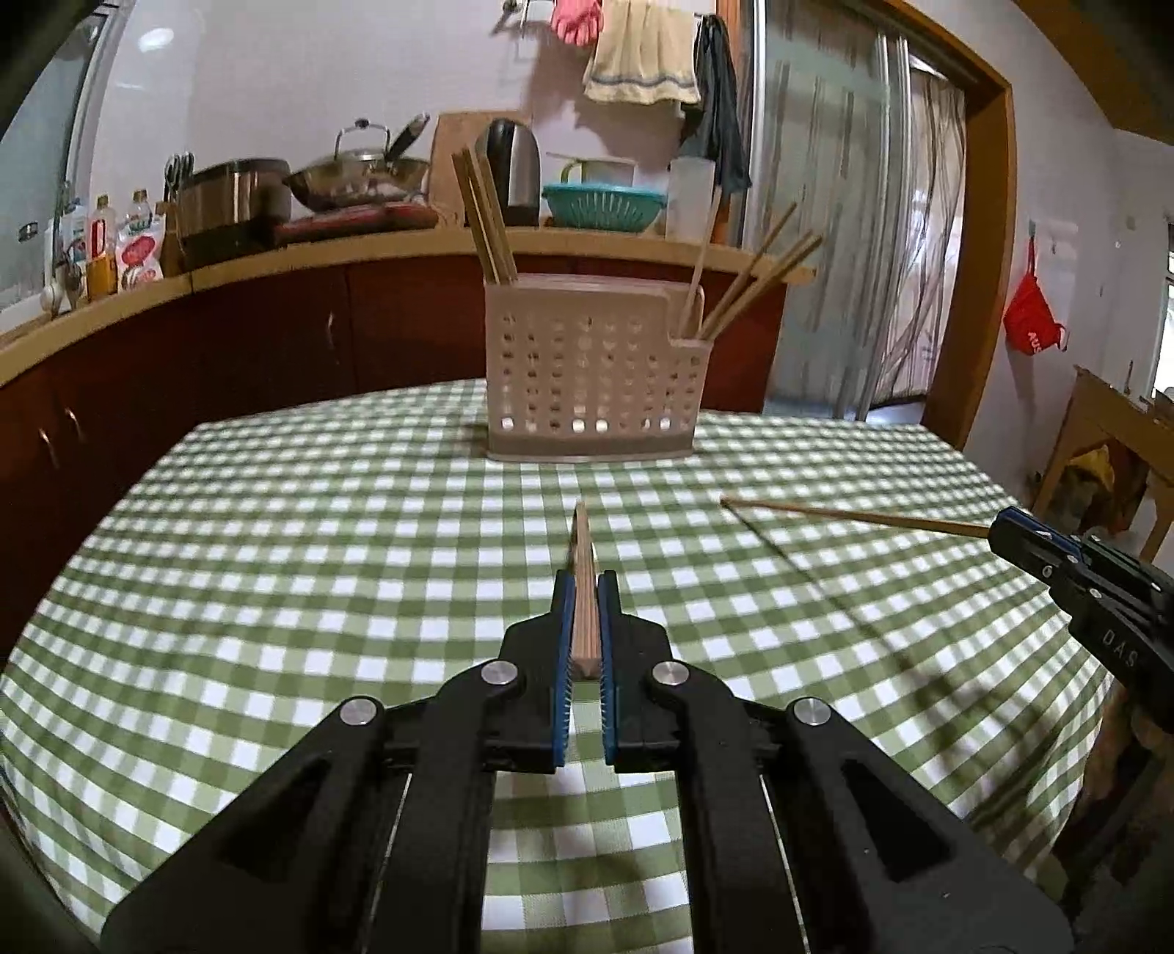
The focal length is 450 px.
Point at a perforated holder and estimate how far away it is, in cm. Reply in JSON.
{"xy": [585, 369], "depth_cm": 33.5}
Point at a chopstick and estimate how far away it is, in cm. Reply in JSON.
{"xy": [687, 312], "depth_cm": 37.5}
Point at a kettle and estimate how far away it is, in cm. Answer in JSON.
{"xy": [507, 144], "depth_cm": 64.0}
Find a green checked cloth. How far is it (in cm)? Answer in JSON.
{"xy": [299, 561], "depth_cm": 24.0}
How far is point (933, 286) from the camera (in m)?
1.474
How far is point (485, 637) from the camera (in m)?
0.213
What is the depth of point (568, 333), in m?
0.318
